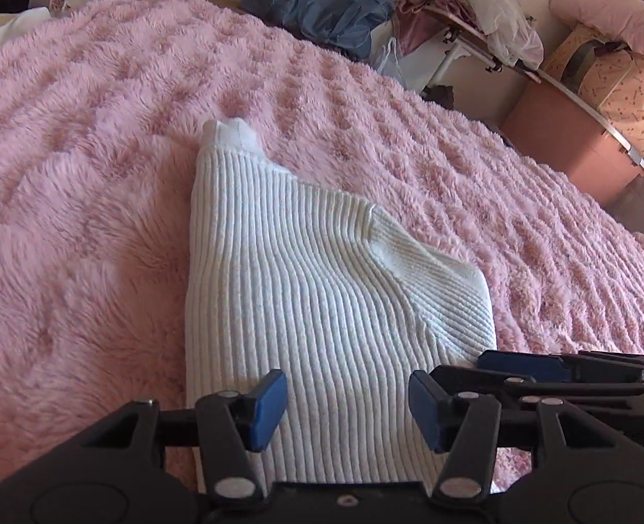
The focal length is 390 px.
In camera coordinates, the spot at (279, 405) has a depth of 129 mm.
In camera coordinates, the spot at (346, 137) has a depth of 431 mm.
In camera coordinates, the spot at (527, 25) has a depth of 1036 mm.
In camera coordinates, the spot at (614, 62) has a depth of 977 mm.
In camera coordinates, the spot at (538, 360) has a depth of 196 mm.
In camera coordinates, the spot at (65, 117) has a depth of 258 mm.
